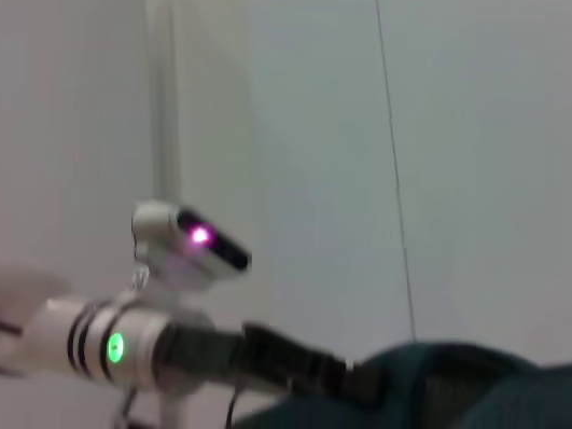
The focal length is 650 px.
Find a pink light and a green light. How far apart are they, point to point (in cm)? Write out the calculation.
Pink light: at (200, 235), depth: about 45.3 cm
Green light: at (114, 347), depth: about 40.0 cm
Offset across the image: about 7.5 cm
Depth offset = 45.3 - 40.0 = 5.3 cm
Distance = sqrt(offset across the image^2 + depth offset^2) = sqrt(7.5^2 + 5.3^2) = 9.2 cm
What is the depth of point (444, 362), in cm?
31.8
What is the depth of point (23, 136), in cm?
133.6
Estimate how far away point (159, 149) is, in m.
1.48
